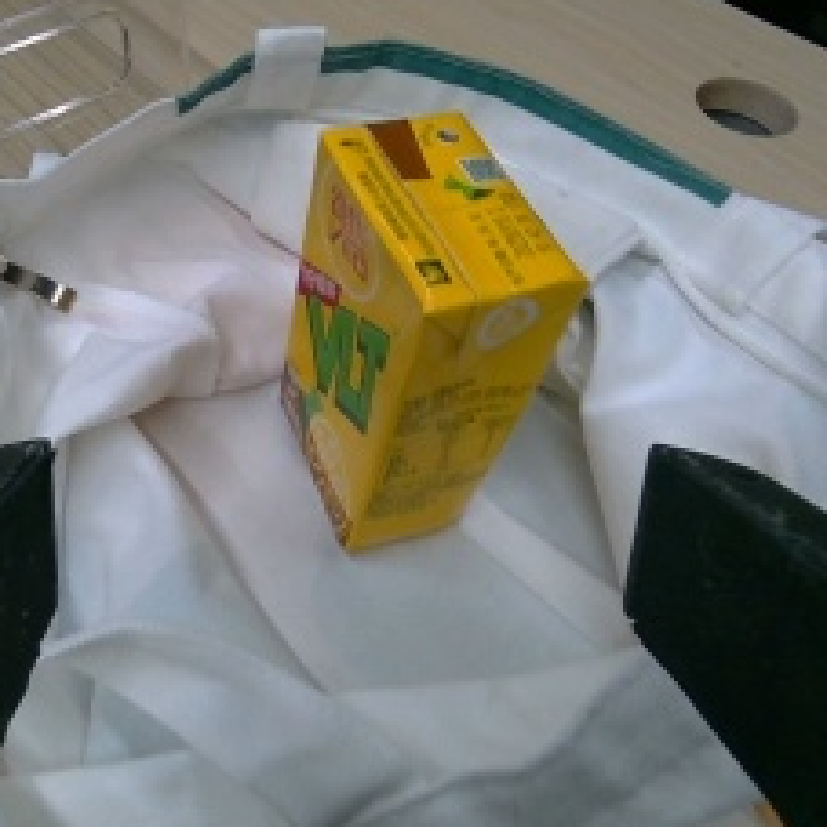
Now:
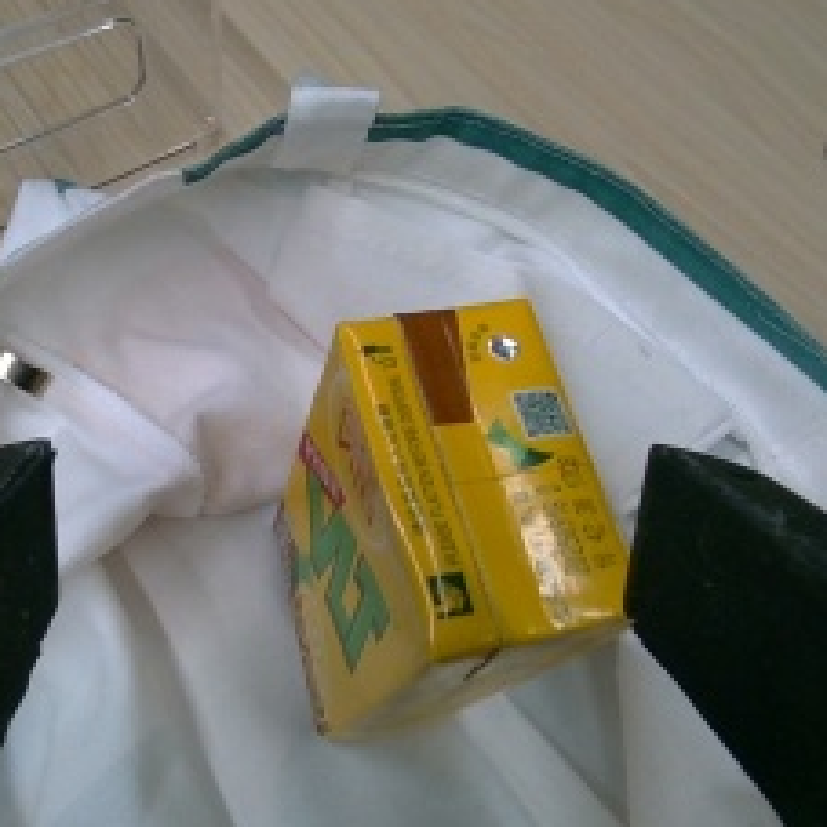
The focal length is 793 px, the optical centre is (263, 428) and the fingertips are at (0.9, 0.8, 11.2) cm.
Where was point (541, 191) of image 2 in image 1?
[464, 100]
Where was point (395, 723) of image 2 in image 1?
[408, 536]
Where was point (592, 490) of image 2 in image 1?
[526, 209]
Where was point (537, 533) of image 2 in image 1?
[491, 237]
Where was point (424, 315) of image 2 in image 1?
[385, 124]
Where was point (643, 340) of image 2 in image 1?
[561, 188]
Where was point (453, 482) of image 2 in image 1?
[425, 212]
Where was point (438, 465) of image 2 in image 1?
[411, 203]
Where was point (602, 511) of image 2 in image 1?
[537, 222]
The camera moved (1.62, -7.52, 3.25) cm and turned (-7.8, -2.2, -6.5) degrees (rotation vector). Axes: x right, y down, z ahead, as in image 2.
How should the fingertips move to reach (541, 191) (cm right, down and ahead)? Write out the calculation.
Same point in image 1: (464, 100)
Lens distortion: small
Without the rotation = (464, 100) rotated by (7.8, 2.2, 6.5) degrees = (557, -10)
Shift in y = -10 - 191 = -201 px
Pixels from centre = -10 - 428 = -438 px
Depth = (focal length * move down - pixels from centre * move ahead) / shift = (793 * (-7.52) - (-438) * 3.25) / (-201) = (-5963.36 - (-1423.5)) / (-201) = -4539.86 / (-201) = 22.6 cm
Right of the camera = (x - centre x) * depth / focal length = (541 - 263) * 22.6 / 793 = 7.9 cm
Down from the camera = (y - centre y) * depth / focal length = (191 - 428) * 22.6 / 793 = -6.8 cm
From the fingertips = (right, down, depth) - fingertips = (7.9, -6.8, 22.6) - (0.9, 0.8, 11.2) = (7.0, -7.6, 11.4) cm
If I closed now, would that point be between the fingertips? no
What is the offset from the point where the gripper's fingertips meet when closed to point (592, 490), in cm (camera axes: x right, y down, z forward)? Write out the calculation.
Same point in image 1: (526, 209)
Lens distortion: small
Without the rotation = (526, 209) rotated by (7.8, 2.2, 6.5) degrees = (604, 119)
Shift in y = 119 - 490 = -371 px
Pixels from centre = 119 - 428 = -309 px
Depth = (focal length * move down - pixels from centre * move ahead) / shift = (793 * (-7.52) - (-309) * 3.25) / (-371) = (-5963.36 - (-1004.25)) / (-371) = -4959.11 / (-371) = 13.4 cm
Right of the camera = (x - centre x) * depth / focal length = (592 - 263) * 13.4 / 793 = 5.6 cm
Down from the camera = (y - centre y) * depth / focal length = (490 - 428) * 13.4 / 793 = 1.0 cm
From the fingertips = (right, down, depth) - fingertips = (5.6, 1.0, 13.4) - (0.9, 0.8, 11.2) = (4.7, 0.2, 2.2) cm
If I closed now, would that point be between the fingertips? no
